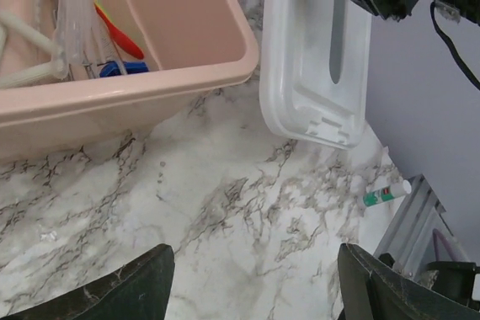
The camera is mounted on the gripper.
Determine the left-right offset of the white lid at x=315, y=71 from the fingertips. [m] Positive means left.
-0.045
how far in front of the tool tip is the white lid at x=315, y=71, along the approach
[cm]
21.9
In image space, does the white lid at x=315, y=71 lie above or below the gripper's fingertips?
above
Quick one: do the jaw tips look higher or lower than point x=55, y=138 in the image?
lower
